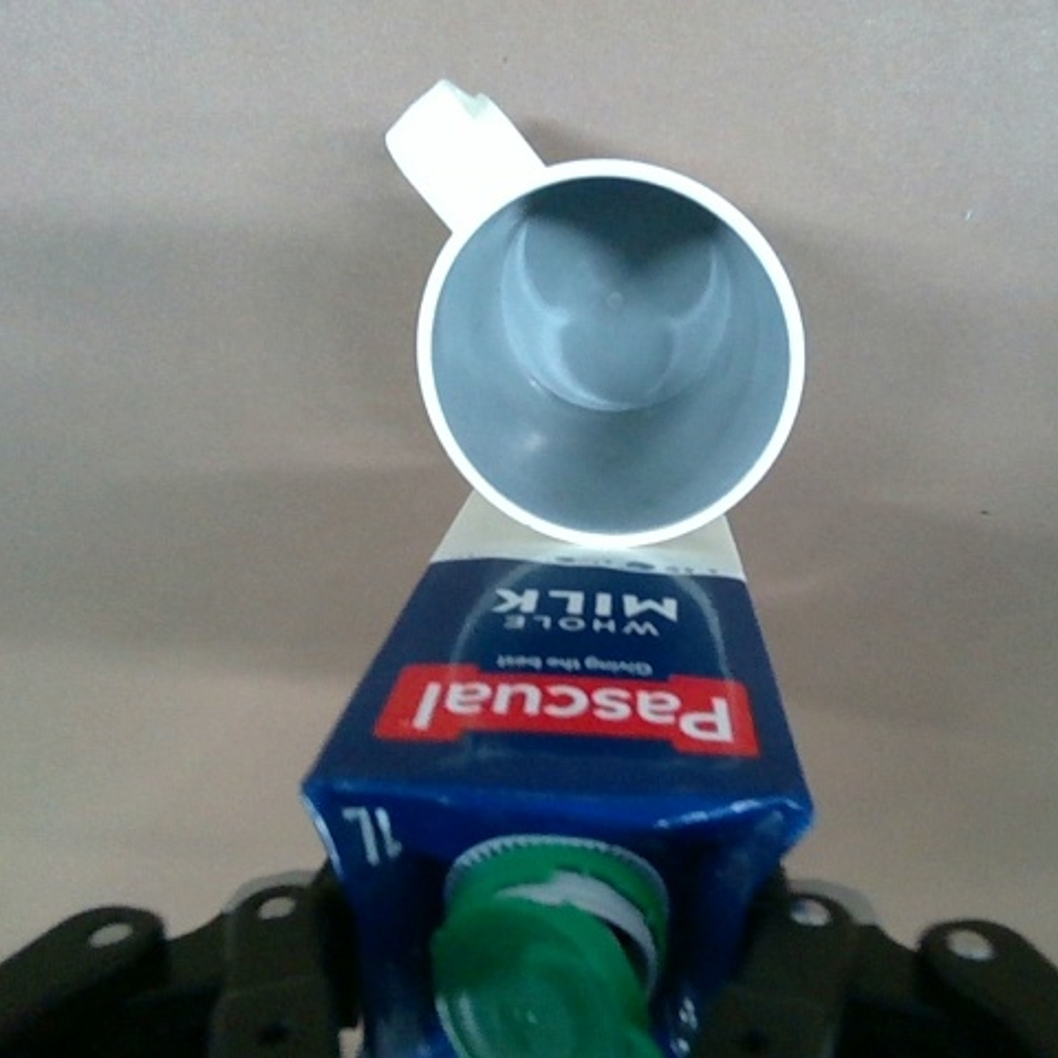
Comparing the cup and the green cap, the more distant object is the cup.
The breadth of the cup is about 8.1 centimetres.
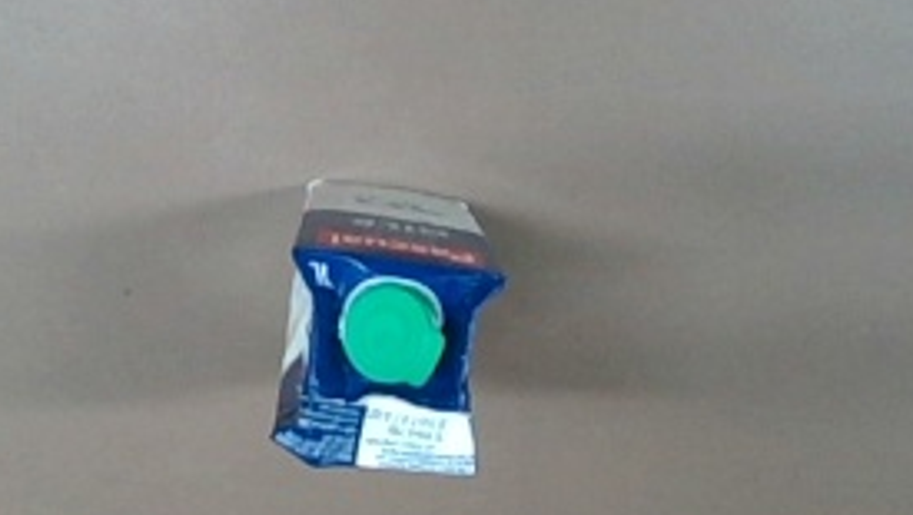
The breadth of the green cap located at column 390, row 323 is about 3.3 centimetres.
